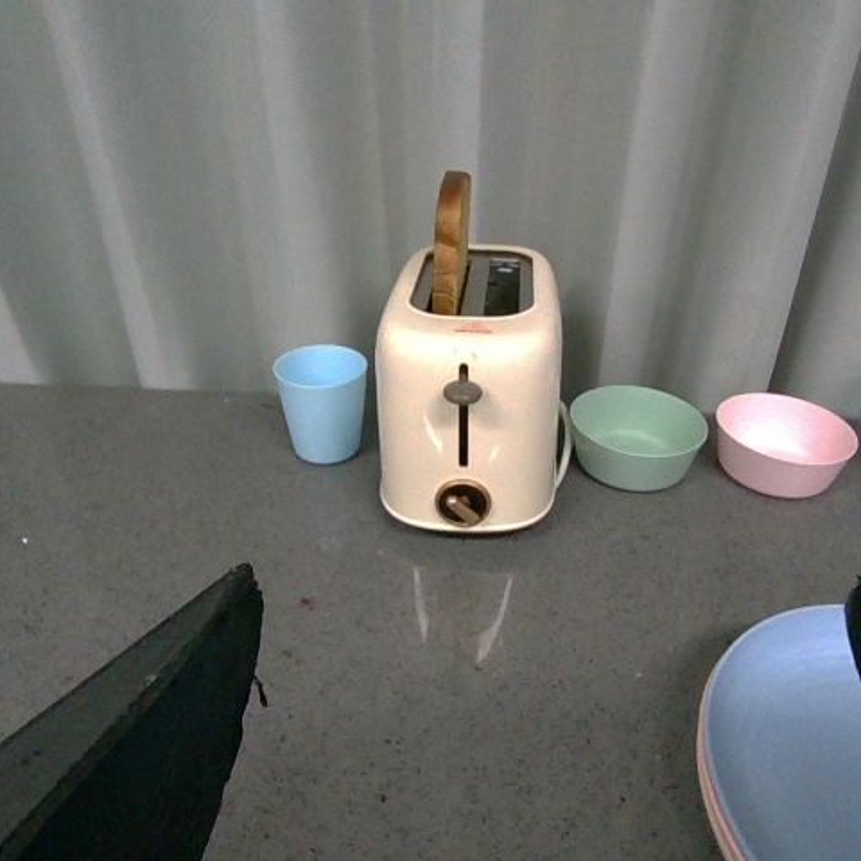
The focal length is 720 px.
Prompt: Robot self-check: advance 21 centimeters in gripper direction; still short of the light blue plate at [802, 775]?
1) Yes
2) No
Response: 2)

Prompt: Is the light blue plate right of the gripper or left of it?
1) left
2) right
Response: 2)

